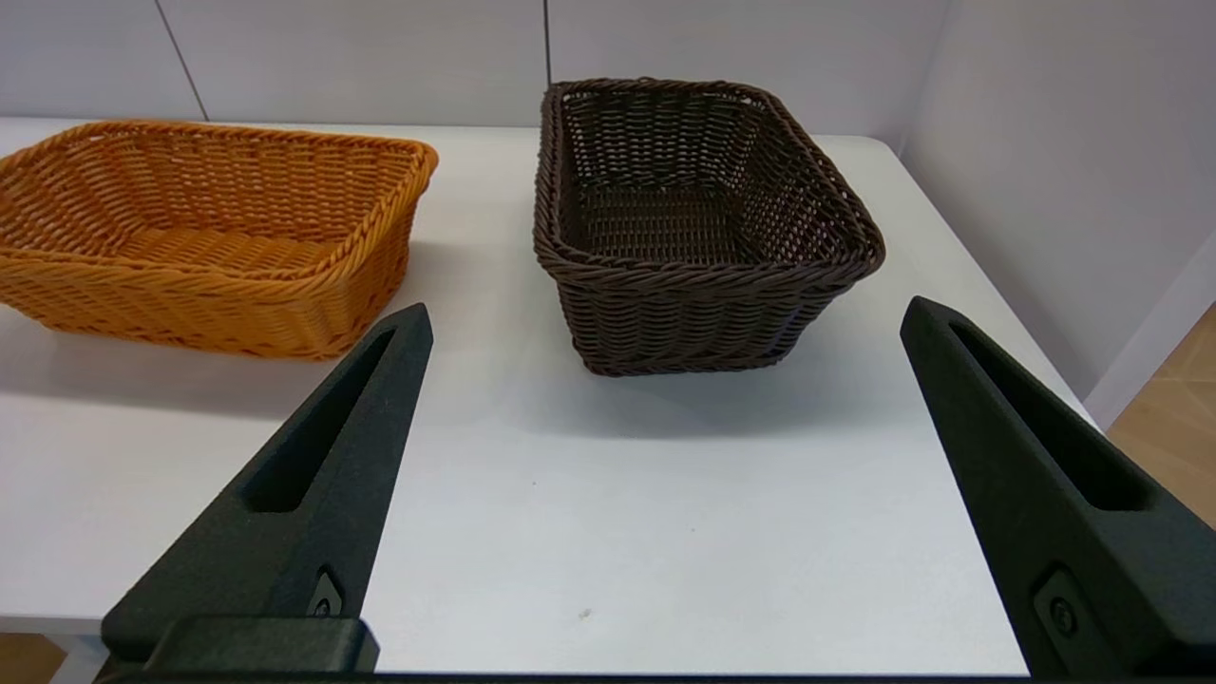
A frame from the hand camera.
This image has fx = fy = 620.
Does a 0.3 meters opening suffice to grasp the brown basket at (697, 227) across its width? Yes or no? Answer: yes
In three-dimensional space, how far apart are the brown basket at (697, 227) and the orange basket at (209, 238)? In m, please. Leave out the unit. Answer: 0.408
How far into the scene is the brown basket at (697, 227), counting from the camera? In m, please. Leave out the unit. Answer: 0.529
